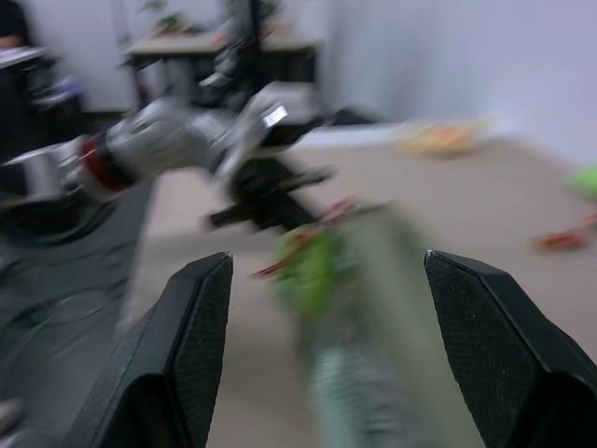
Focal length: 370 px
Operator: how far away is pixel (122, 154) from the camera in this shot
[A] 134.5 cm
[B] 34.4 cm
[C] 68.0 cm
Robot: B
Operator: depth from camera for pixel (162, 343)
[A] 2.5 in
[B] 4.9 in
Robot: A
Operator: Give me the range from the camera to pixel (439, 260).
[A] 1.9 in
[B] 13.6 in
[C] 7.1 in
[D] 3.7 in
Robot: D
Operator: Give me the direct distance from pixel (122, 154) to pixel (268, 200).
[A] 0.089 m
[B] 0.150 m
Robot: B
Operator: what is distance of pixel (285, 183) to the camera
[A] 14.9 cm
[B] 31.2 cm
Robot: B
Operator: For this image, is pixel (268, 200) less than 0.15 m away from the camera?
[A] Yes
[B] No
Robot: B
